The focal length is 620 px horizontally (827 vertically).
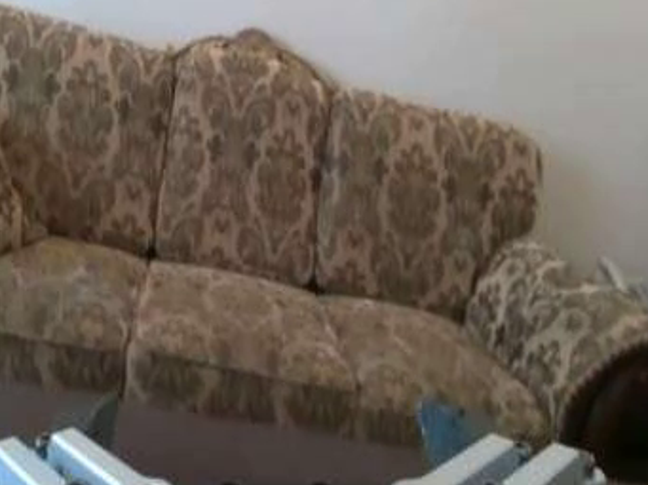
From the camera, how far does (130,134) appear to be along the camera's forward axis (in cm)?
197.0

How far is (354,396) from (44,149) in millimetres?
1145

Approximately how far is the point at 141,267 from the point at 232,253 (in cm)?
31.0

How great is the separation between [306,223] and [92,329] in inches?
34.26

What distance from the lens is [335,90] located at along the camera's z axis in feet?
7.19

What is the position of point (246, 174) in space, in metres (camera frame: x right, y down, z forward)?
(-0.268, -0.176, 2.064)

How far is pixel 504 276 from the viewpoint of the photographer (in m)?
2.13

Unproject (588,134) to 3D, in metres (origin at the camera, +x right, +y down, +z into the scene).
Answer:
(1.037, -0.330, 2.636)

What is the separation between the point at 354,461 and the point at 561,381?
32.12 inches

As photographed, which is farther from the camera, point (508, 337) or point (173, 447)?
point (508, 337)

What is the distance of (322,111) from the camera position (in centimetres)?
214.5

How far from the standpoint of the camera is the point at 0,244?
1600mm

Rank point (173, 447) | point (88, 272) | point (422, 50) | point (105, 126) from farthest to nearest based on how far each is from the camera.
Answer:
point (422, 50), point (105, 126), point (88, 272), point (173, 447)

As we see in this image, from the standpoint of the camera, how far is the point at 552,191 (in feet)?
8.66

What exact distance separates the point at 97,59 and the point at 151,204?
0.40 m

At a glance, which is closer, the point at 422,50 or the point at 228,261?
the point at 228,261

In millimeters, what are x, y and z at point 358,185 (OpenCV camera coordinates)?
(107, -149, 2137)

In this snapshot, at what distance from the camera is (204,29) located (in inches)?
89.55

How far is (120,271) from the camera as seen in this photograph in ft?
5.82

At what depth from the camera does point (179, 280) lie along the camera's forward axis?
1.82 metres

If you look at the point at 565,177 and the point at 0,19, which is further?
the point at 565,177

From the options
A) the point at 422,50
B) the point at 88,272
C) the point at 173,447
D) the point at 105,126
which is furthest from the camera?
the point at 422,50

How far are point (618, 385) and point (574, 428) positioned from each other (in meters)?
0.14
